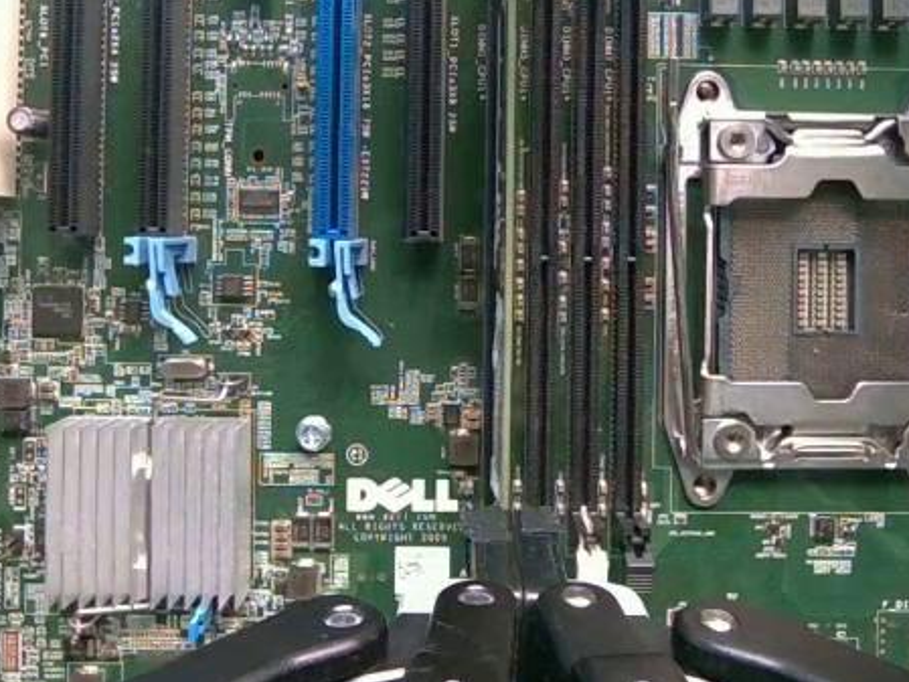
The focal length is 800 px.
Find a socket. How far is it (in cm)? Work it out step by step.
Position in the image: (829, 282)
Endpoints: (825, 120), (825, 470)
Size in the image = 470 − 120 = 350 px
Physical size ≈ 8.3 cm
Depth = focal length × physical size / size in the image = 800 × 8.3 / 350 = 19.0 cm
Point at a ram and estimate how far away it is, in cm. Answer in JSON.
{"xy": [501, 241], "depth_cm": 17.8}
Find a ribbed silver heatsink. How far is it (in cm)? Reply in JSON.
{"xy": [150, 504], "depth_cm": 18.1}
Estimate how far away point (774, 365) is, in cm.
18.9
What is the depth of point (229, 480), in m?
0.183
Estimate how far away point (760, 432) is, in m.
0.187
